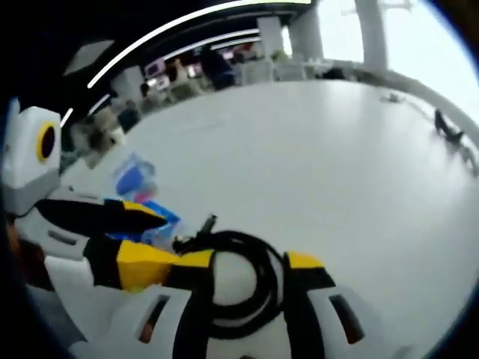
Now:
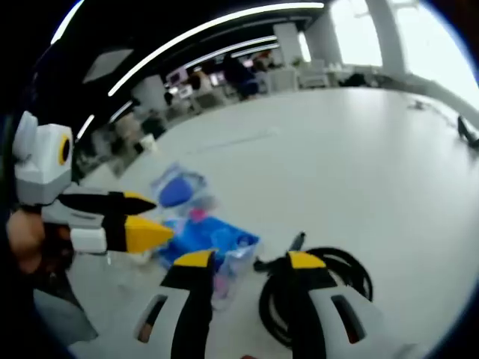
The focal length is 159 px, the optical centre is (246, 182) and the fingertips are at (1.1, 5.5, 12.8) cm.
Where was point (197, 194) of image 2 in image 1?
[145, 181]
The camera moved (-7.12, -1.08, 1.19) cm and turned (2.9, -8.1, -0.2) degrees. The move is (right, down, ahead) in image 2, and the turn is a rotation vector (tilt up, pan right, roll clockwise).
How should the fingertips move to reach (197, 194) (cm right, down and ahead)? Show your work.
Match in image 1: (145, 181)
Lens distortion: too large to triangulate
Estimated depth ≈ 28.4 cm
Right of the camera ≈ -9.0 cm
Down from the camera ≈ 2.1 cm
From the fingertips = (right, down, depth) - fingertips = (-9.0, 2.1, 28.4) - (1.1, 5.5, 12.8) = (-10.1, -3.4, 15.6) cm
Between the fingers? no
